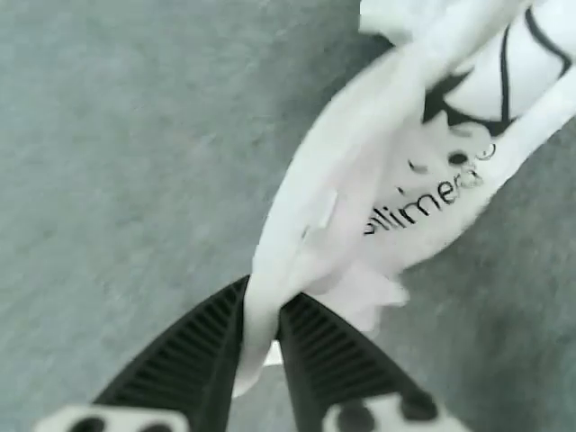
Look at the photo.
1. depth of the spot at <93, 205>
11.8 in or so.
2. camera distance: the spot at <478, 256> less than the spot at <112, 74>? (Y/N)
Y
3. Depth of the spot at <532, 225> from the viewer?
I'd estimate 9.7 in.
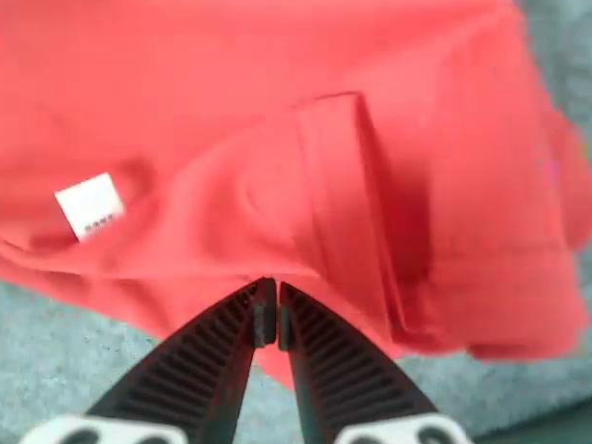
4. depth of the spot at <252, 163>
5.7 in or so.
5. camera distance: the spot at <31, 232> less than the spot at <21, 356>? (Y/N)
Y
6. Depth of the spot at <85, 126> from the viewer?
I'd estimate 5.6 in.
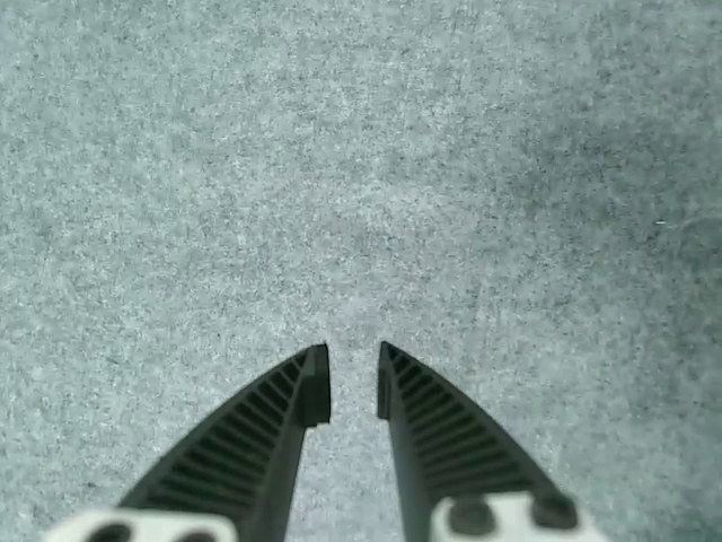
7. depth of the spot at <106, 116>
12.6 in or so.
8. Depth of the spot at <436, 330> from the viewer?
I'd estimate 10.9 in.
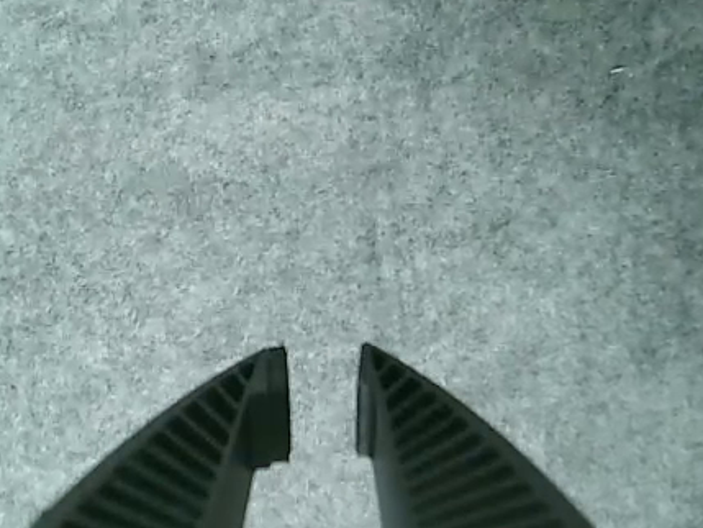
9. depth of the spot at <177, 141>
10.3 in or so.
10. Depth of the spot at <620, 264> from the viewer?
I'd estimate 9.7 in.
